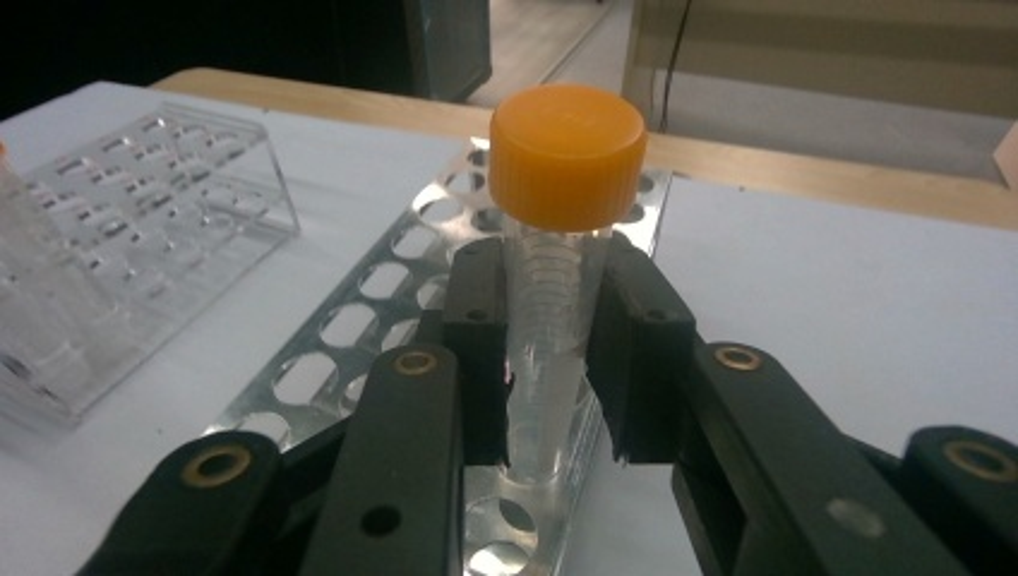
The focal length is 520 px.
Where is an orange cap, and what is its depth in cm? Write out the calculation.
Pixel: (567, 128)
Edge pixels: (563, 229), (570, 85)
Size in pixels = √((570 − 563)² + (229 − 85)²) = 144 px
Physical size ≈ 1.9 cm
Depth = focal length × physical size / size in pixels = 520 × 1.9 / 144 = 6.9 cm
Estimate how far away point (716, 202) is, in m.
0.349
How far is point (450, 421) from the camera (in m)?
0.063
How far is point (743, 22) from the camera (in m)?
1.262
